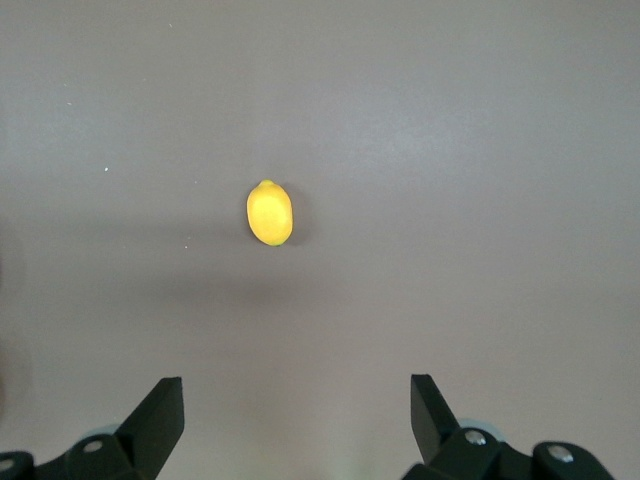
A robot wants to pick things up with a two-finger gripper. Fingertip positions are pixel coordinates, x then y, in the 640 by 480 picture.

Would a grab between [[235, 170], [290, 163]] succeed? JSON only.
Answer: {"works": false, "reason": "misses"}

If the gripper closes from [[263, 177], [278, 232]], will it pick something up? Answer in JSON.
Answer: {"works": false, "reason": "finger_hits_object"}

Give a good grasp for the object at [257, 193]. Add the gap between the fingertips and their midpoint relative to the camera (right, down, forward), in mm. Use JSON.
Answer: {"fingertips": [[243, 212], [299, 212]], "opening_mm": 80, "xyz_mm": [-71, -41, 542]}

